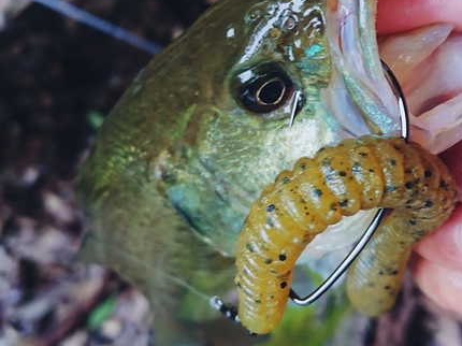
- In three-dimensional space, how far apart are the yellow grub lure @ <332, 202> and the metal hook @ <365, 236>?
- Around 1.3 cm
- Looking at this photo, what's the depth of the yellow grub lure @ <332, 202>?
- Around 12.3 cm
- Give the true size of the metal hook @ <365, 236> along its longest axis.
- Around 4.6 cm
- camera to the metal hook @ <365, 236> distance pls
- Around 13.3 cm
